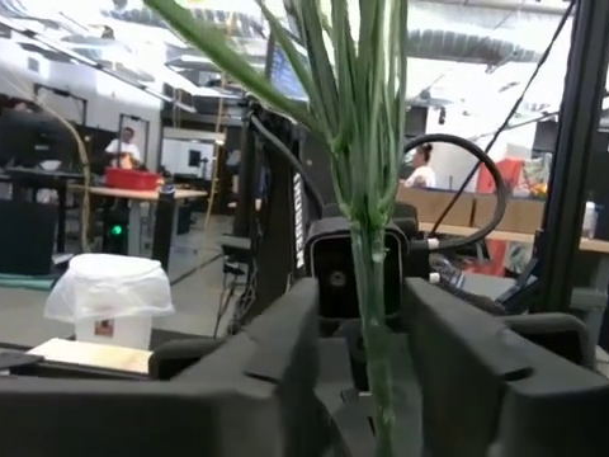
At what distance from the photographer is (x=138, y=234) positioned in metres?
4.417

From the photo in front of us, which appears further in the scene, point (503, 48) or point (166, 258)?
point (503, 48)

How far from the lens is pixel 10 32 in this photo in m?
4.932

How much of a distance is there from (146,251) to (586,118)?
435.9 cm

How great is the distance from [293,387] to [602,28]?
0.588 metres

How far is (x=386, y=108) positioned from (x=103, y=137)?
5.020 meters

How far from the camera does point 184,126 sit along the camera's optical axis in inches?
196.42

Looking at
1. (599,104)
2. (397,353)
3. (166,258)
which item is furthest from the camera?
(166,258)

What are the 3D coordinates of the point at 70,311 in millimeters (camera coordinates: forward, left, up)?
(2157, 1199, -427)

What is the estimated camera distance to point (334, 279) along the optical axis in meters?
0.198

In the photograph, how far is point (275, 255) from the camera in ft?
1.607

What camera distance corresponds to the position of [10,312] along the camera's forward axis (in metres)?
2.970

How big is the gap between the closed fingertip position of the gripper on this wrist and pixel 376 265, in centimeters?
1.4

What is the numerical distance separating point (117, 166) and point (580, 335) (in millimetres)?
4804

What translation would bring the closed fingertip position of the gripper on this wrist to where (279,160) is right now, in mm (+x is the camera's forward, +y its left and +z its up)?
(354, 43, 96)

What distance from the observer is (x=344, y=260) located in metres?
0.195

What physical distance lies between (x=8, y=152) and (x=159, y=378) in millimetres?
4549

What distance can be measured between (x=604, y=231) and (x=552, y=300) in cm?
316.7

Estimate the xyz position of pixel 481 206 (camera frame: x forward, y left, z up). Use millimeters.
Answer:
(2406, -1061, 133)

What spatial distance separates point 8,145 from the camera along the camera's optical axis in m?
3.819

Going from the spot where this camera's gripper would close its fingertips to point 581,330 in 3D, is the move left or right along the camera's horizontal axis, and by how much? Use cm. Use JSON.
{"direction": "right", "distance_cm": 9.7}

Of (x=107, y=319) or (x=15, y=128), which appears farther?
(x=15, y=128)

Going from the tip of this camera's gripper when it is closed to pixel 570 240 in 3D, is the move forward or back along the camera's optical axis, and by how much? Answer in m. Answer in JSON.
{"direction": "forward", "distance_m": 0.373}

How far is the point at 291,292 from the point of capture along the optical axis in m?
0.098

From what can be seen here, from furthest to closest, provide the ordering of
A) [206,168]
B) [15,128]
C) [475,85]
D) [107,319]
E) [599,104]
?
1. [206,168]
2. [475,85]
3. [15,128]
4. [107,319]
5. [599,104]

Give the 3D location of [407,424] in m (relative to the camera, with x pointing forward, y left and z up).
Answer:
(0.123, -0.032, -0.060)
